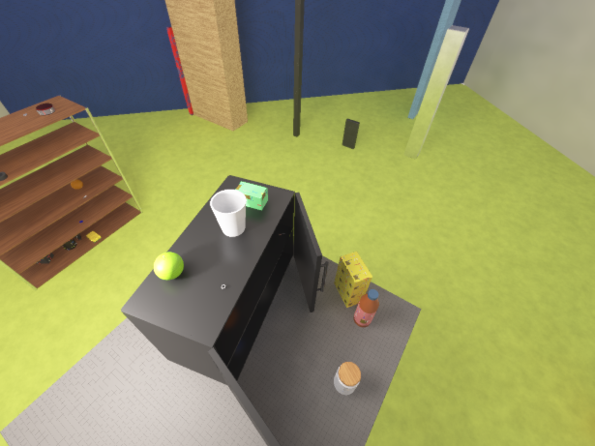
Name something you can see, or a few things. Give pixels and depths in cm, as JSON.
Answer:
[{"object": "jar", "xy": [347, 377], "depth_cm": 77.9}, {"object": "bottle", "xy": [367, 309], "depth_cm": 88.6}, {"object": "cup", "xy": [230, 204], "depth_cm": 79.2}, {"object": "box", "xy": [352, 279], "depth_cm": 90.6}]

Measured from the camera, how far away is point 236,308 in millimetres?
829

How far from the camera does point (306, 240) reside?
0.86 metres

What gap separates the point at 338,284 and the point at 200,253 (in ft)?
1.68

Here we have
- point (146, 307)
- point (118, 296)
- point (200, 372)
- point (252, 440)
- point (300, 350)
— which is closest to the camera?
point (146, 307)

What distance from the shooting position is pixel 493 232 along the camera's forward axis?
2318 millimetres

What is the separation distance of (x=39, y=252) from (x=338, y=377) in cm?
207.7

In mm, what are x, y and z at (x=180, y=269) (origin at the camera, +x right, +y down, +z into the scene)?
(-273, 109, 679)

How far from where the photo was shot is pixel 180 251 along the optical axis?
755 mm

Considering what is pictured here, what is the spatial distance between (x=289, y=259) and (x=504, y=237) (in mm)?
1990

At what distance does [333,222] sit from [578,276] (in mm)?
1730

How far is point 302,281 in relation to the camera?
41.46 inches

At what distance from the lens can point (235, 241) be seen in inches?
30.72

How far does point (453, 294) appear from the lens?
1.95 metres

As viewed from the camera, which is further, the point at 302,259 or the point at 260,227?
the point at 302,259

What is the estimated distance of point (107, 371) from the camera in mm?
864

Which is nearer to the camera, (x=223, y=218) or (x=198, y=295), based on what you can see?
(x=198, y=295)

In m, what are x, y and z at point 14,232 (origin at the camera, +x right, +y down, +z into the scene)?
(-1.703, 0.059, 1.742)
